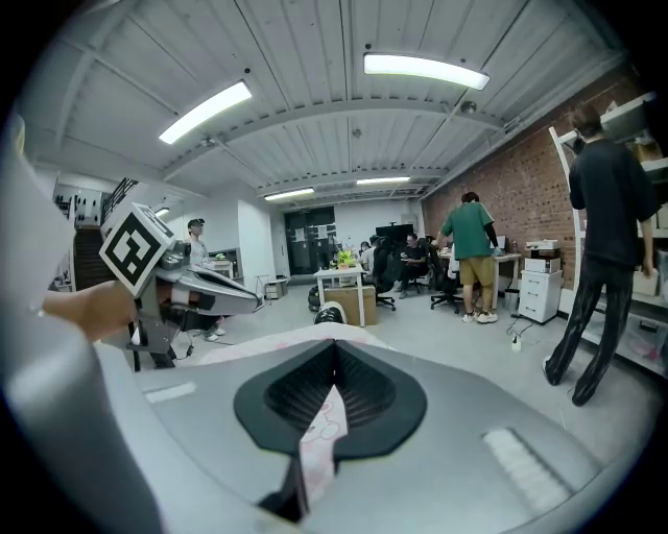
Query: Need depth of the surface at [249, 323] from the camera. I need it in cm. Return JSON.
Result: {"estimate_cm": 229.0}
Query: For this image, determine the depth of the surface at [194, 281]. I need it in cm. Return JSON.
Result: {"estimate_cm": 14.3}
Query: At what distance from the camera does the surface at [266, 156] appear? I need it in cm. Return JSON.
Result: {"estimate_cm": 232.7}
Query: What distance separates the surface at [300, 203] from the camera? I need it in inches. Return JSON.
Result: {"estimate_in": 177.1}
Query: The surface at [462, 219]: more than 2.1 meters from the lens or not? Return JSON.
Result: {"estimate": false}
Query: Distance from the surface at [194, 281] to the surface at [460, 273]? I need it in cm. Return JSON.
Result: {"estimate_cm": 221.0}
